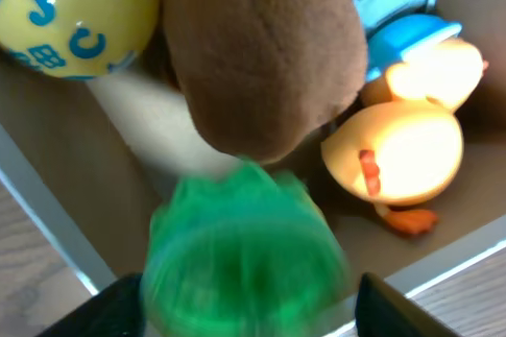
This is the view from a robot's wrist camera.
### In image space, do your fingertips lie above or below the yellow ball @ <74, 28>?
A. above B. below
B

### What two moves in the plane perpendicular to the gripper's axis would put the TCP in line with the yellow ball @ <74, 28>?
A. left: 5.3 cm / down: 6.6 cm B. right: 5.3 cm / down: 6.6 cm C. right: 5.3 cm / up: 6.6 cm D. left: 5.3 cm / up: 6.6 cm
D

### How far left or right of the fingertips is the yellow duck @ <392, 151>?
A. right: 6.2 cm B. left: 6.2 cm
A

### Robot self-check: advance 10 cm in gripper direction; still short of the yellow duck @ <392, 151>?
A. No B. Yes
A

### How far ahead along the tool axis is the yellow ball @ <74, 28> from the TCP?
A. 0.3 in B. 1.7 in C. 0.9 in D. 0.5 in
B

